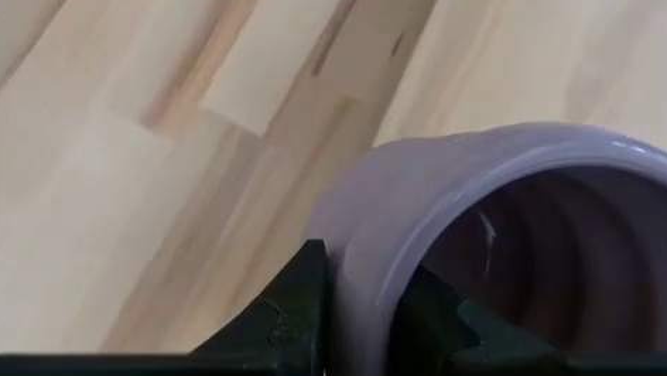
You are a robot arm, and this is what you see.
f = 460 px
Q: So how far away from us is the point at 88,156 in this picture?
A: 241 millimeters
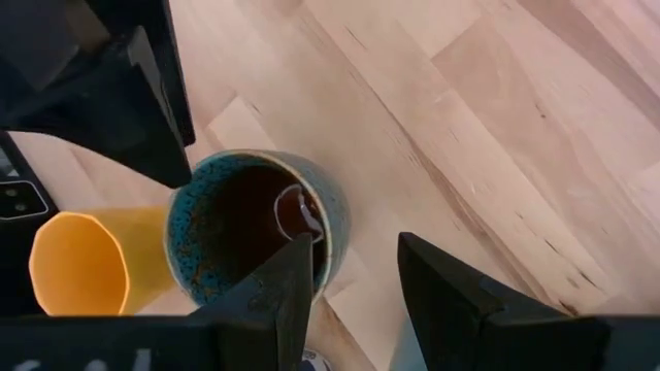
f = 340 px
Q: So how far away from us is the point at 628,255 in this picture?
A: 226 millimeters
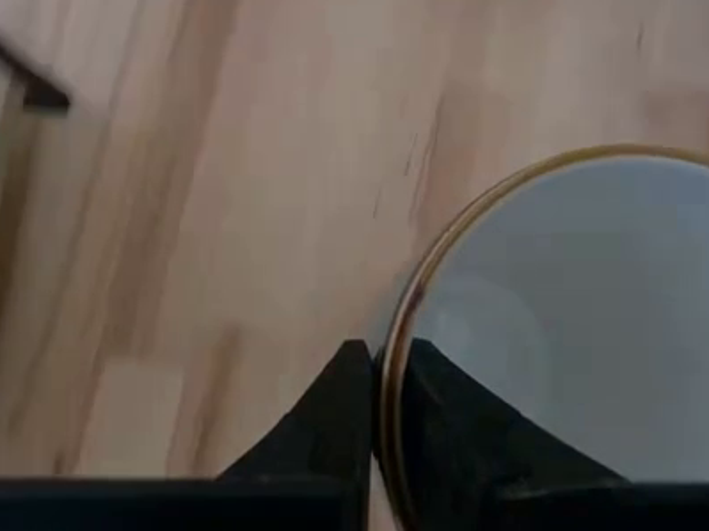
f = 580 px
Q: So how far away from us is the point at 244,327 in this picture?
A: 274 millimeters
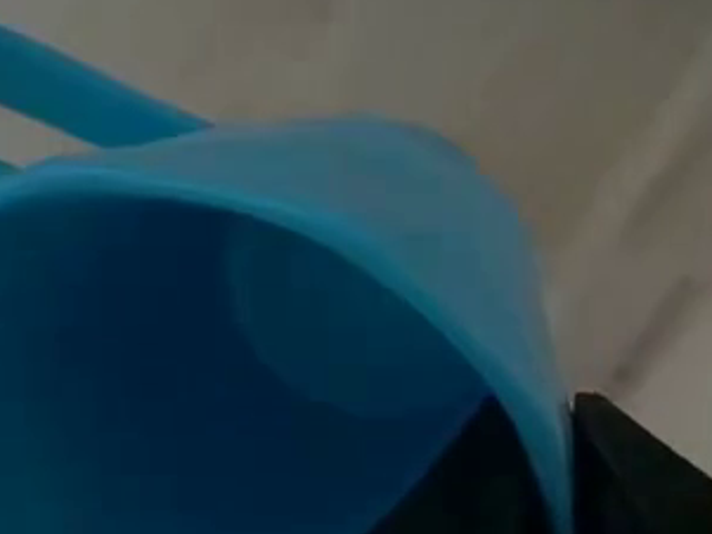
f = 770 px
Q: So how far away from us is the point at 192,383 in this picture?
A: 159 millimeters
